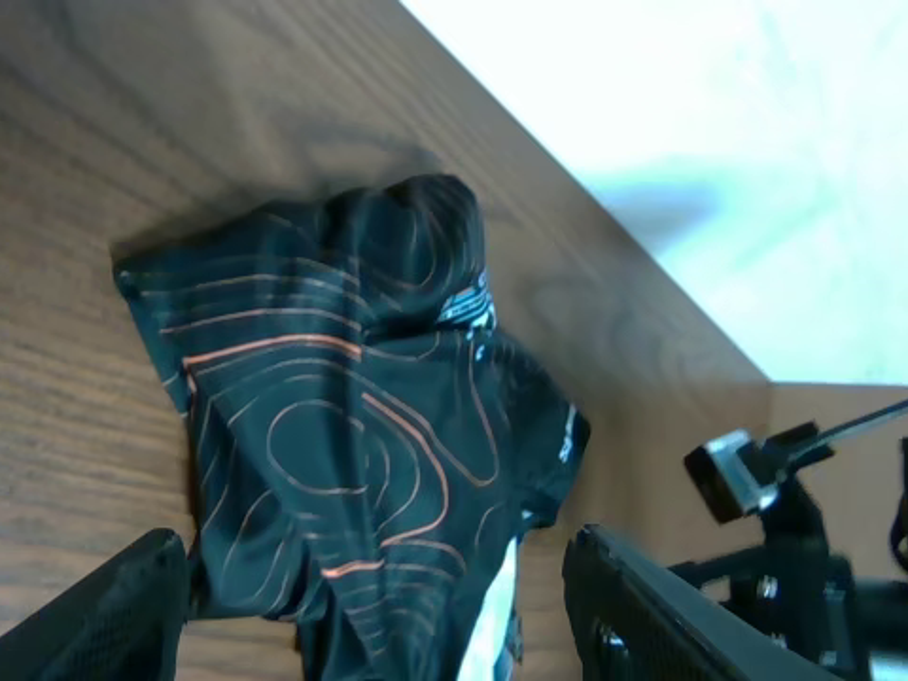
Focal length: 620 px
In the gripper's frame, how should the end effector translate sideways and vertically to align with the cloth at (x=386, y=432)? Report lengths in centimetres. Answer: It's 0.4cm to the right and 7.3cm down.
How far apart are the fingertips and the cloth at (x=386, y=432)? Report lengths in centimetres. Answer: Around 15.8cm to the cloth at (x=386, y=432).
